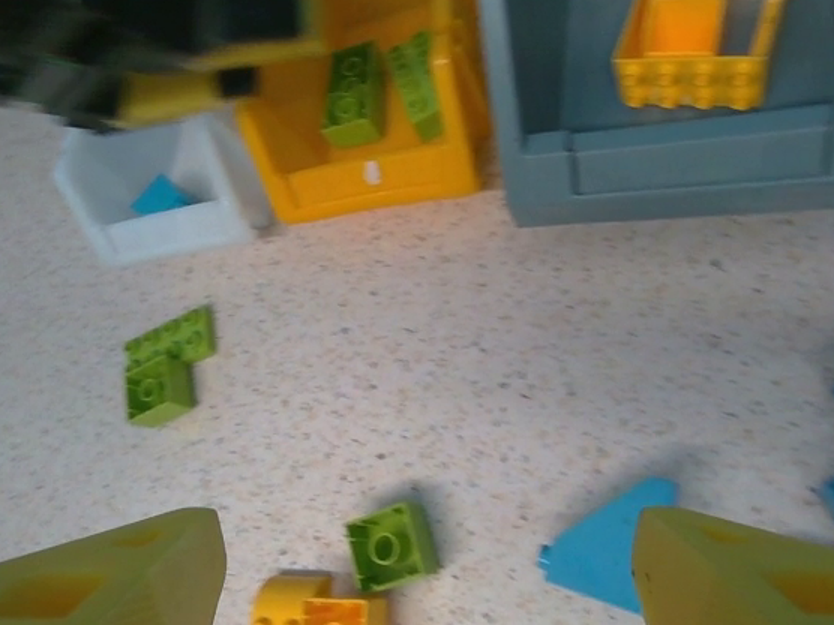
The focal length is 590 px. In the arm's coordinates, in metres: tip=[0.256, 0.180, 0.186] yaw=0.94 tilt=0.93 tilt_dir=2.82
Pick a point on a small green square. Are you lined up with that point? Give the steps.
Small green square: at (390, 541)
Spot straight below the gripper: (574, 557)
Error right in the picture ≈ -0.082 m
Error up in the picture ≈ 0.009 m
Picture right, in the arm's axes = (cos(yaw), sin(yaw)) = (cos(0.94), sin(0.94)) = (0.590, 0.808)
Picture up, in the arm's axes = (-sin(yaw), cos(yaw)) = (-0.808, 0.590)
Move = error right × picture right + error up × picture up = -0.082 × (0.590, 0.808) + 0.009 × (-0.808, 0.590) = (-0.056, -0.061) m
Goal = tip + move = (0.256, 0.180) + (-0.056, -0.061) = (0.200, 0.119) m
Length of the move = √((-0.056)² + (-0.061)²) = 0.083 m
Lined up (within 0.02 m)? 0.083 ≥ 0.02, so no
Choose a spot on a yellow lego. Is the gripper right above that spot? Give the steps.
Yellow lego: at (671, 65)
Spot straight below the gripper: (574, 557)
Error right in the picture ≈ 0.068 m
Error up in the picture ≈ 0.210 m
Picture right, in the arm's axes = (cos(yaw), sin(yaw)) = (cos(0.94), sin(0.94)) = (0.590, 0.808)
Picture up, in the arm's axes = (-sin(yaw), cos(yaw)) = (-0.808, 0.590)
Move = error right × picture right + error up × picture up = 0.068 × (0.590, 0.808) + 0.210 × (-0.808, 0.590) = (-0.130, 0.179) m
Goal = tip + move = (0.256, 0.180) + (-0.130, 0.179) = (0.126, 0.359) m
Length of the move = √((-0.130)² + 0.179²) = 0.221 m
Lined up (within 0.02 m)? 0.221 ≥ 0.02, so no
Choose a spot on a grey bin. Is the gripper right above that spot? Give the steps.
Grey bin: at (587, 156)
Spot straight below the gripper: (574, 557)
Error right in the picture ≈ 0.027 m
Error up in the picture ≈ 0.152 m
Picture right, in the arm's axes = (cos(yaw), sin(yaw)) = (cos(0.94), sin(0.94)) = (0.590, 0.808)
Picture up, in the arm's axes = (-sin(yaw), cos(yaw)) = (-0.808, 0.590)
Move = error right × picture right + error up × picture up = 0.027 × (0.590, 0.808) + 0.152 × (-0.808, 0.590) = (-0.107, 0.111) m
Goal = tip + move = (0.256, 0.180) + (-0.107, 0.111) = (0.149, 0.291) m
Length of the move = √((-0.107)² + 0.111²) = 0.154 m
Lined up (within 0.02 m)? 0.154 ≥ 0.02, so no
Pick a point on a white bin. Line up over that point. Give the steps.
White bin: at (104, 171)
Spot straight below the gripper: (574, 557)
Error right in the picture ≈ -0.269 m
Error up in the picture ≈ 0.236 m
Picture right, in the arm's axes = (cos(yaw), sin(yaw)) = (cos(0.94), sin(0.94)) = (0.590, 0.808)
Picture up, in the arm's axes = (-sin(yaw), cos(yaw)) = (-0.808, 0.590)
Move = error right × picture right + error up × picture up = -0.269 × (0.590, 0.808) + 0.236 × (-0.808, 0.590) = (-0.349, -0.078) m
Goal = tip + move = (0.256, 0.180) + (-0.349, -0.078) = (-0.093, 0.102) m
Length of the move = √((-0.349)² + (-0.078)²) = 0.358 m
Lined up already (within 0.02 m)? 0.358 ≥ 0.02, so no
